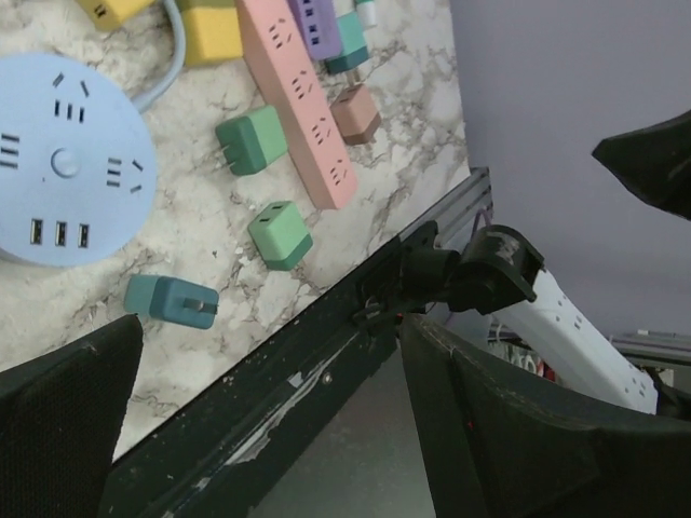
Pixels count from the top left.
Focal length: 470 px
Suppose a pointer is wrongly resting on the dark teal plug instead of the round blue socket hub. To fix it, should it slide right or left in the picture?
Answer: left
From this camera angle, which side of the dark teal plug should you search to find the round blue socket hub: left or right?
Answer: left
